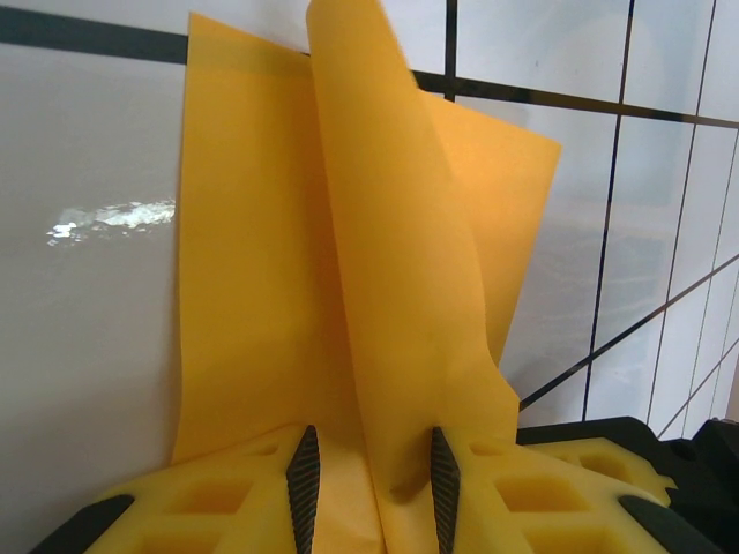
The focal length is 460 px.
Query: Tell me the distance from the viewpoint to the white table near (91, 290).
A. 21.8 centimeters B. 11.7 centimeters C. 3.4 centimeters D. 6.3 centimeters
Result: D. 6.3 centimeters
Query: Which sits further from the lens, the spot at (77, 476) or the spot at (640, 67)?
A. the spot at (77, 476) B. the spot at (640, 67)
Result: B. the spot at (640, 67)
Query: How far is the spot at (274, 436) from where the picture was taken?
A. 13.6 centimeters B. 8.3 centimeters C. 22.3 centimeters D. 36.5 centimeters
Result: B. 8.3 centimeters
